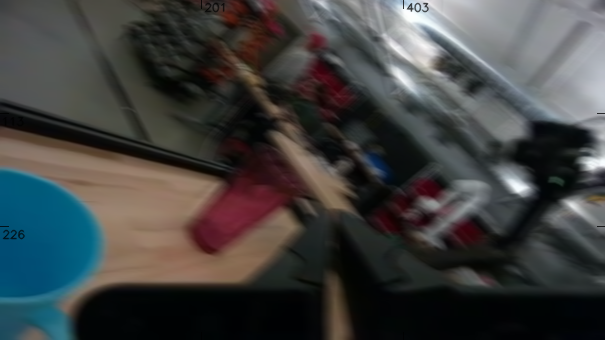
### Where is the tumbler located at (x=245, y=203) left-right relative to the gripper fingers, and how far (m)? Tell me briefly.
Should be 0.088 m left.

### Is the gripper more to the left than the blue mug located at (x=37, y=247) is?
No

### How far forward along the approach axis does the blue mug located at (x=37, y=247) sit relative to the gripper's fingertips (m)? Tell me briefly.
0.075 m ahead.

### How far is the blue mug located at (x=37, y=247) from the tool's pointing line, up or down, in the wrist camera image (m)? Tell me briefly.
That's 0.060 m down, gripper frame.

